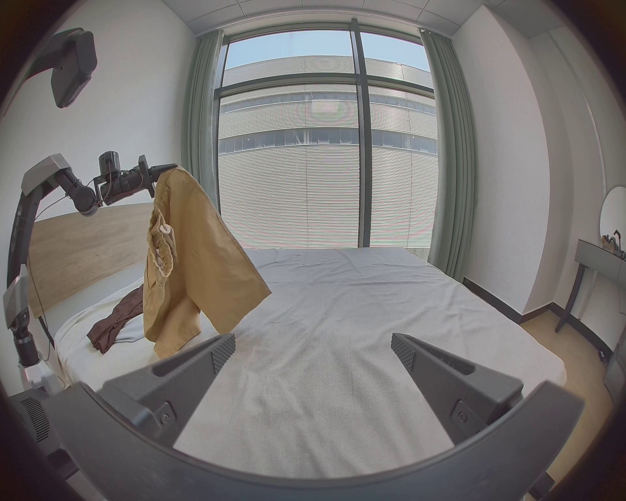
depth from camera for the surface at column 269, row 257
123.9 centimetres
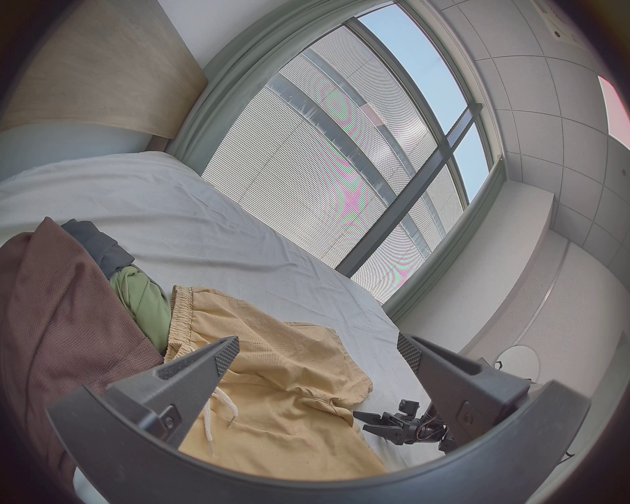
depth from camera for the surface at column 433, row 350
6.3 centimetres
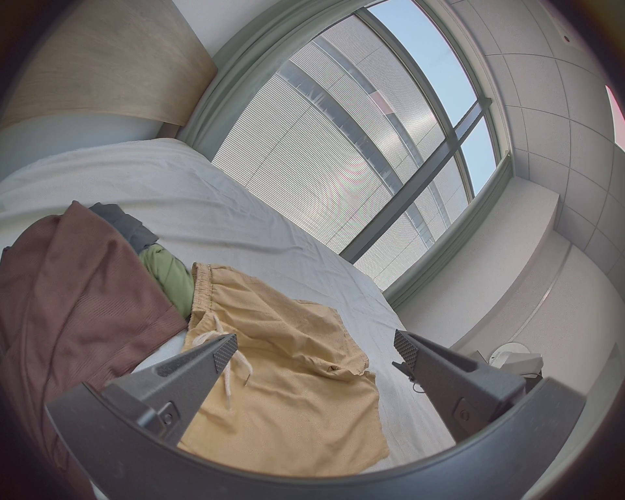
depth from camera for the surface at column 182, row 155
60.5 centimetres
